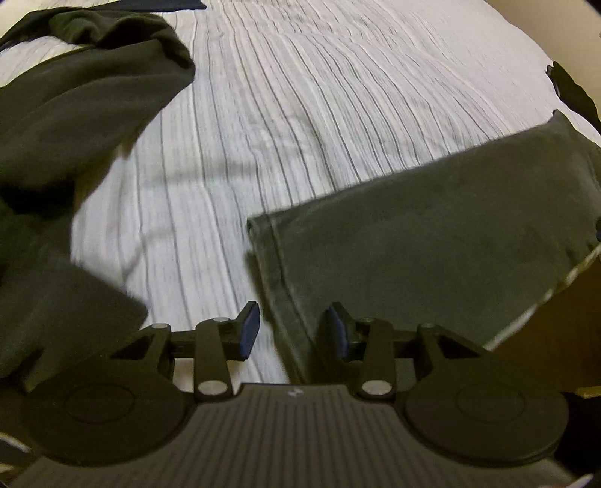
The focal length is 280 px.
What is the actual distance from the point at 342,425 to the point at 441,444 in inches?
0.91

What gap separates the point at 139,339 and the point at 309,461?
0.068m

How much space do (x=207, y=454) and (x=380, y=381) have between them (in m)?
0.047

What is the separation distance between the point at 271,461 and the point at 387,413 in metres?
0.028

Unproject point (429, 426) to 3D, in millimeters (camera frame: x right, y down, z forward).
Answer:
(28, 40, 47)

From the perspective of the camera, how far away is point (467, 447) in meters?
0.041

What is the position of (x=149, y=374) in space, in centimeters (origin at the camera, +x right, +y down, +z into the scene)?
(-4.2, 3.5, 6.3)

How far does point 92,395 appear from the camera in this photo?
5.0 centimetres

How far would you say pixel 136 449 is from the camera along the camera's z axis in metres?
0.040

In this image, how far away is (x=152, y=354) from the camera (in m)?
0.073

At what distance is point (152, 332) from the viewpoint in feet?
0.276

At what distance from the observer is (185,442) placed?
0.149 ft

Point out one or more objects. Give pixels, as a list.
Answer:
- bedcover [300,94]

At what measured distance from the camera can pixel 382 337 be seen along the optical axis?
0.289 feet

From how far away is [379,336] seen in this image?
3.49 inches
